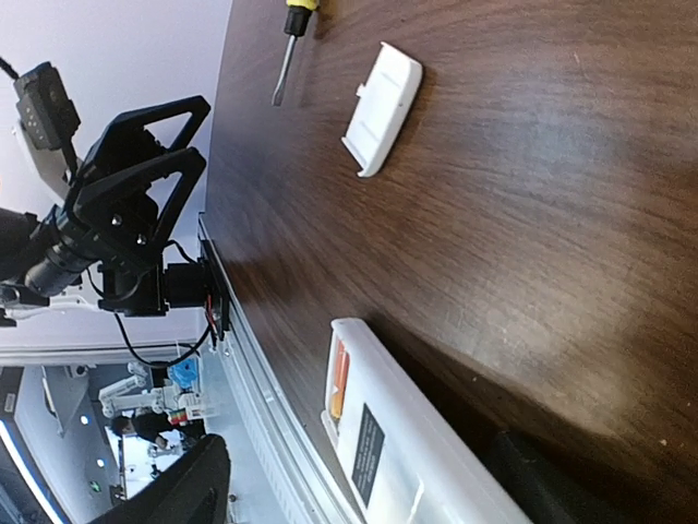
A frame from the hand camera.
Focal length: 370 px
the point at 503,85 depth value ... 9.0cm
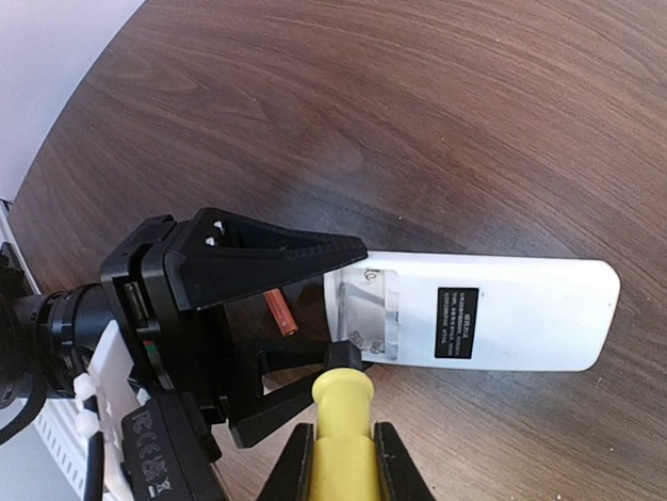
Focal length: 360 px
the point at 92,7 depth value ... 34.8cm
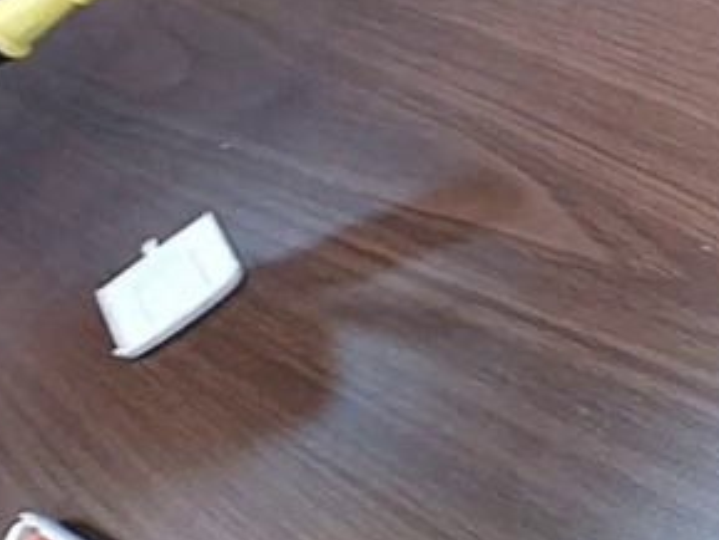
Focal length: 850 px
the point at 511,324 depth value ... 23.4cm
